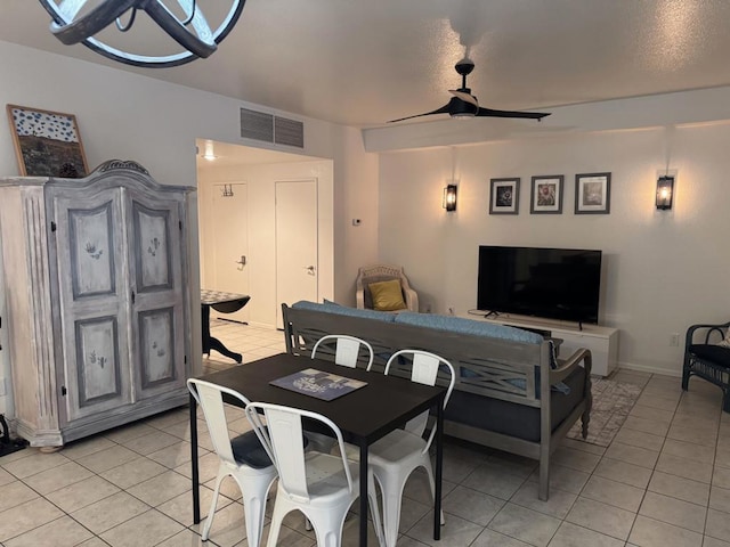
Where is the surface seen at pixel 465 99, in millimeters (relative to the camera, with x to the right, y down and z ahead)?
(702, -1210, 3521)

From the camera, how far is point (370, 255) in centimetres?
695

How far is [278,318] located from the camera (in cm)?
702

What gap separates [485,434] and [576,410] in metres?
0.72

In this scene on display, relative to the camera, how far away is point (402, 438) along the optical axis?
2562mm

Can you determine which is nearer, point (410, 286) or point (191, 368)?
point (191, 368)

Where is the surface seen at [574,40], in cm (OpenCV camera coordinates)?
(134, -150, 325)

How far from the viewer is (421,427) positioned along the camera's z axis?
8.99 feet

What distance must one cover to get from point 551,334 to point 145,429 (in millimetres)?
3889

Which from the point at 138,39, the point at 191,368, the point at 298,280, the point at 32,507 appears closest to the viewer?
the point at 32,507

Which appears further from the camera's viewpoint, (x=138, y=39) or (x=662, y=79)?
(x=662, y=79)

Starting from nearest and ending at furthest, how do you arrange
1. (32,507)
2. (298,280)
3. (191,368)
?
(32,507)
(191,368)
(298,280)

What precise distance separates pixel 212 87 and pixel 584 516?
14.0ft

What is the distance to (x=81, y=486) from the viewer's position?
9.68 ft

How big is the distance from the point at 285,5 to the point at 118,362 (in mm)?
2610

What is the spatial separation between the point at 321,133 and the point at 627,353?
4.18 m

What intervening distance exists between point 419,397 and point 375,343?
1.02 m

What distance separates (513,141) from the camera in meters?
5.79

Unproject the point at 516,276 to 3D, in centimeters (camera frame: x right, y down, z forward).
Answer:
(170, 3, 568)

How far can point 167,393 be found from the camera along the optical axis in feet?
12.9

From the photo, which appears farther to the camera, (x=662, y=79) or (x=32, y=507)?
(x=662, y=79)

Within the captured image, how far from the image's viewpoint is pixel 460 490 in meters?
2.93

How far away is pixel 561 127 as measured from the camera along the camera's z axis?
5.23 metres
